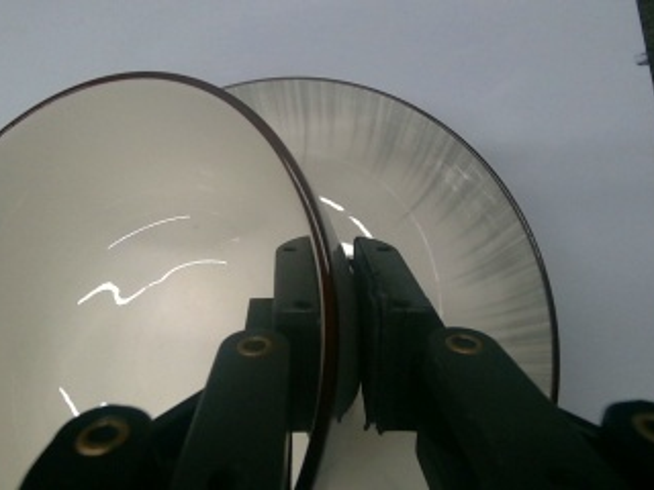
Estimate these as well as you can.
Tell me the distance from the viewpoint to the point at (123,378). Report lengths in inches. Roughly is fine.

7 in from the camera.

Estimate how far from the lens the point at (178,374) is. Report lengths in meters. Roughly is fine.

Around 0.17 m.

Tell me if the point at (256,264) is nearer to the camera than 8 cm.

no

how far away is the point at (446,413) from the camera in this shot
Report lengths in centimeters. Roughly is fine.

6 cm.

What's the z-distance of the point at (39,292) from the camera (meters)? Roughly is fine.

I'd say 0.16 m.

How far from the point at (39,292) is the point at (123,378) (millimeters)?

47 mm or so.

